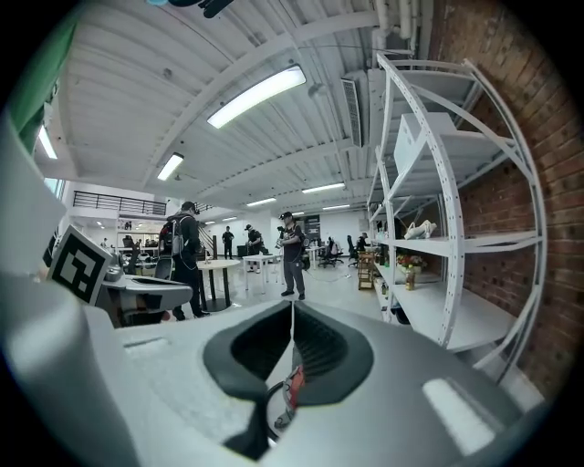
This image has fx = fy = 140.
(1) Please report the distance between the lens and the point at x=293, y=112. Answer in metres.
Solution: About 1.635 metres from the camera.
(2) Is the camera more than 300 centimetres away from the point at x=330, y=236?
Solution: yes
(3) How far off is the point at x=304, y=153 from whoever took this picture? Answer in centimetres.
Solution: The camera is 253.6 centimetres from the point at x=304, y=153.
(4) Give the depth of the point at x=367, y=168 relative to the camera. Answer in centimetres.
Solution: It's 328.9 centimetres away.
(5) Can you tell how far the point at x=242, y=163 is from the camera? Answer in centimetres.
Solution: It's about 286.4 centimetres away.
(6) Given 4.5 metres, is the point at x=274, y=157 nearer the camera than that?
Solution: yes
